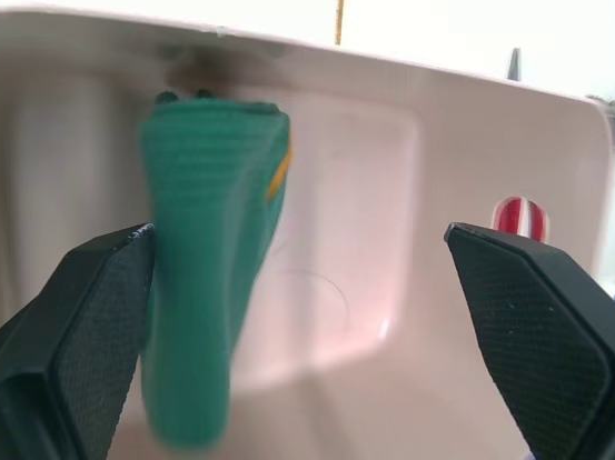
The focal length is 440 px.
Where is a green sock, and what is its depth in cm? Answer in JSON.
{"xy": [208, 260], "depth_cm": 10.4}
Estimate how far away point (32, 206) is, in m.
0.16
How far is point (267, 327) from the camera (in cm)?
23.1
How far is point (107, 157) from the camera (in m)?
0.17
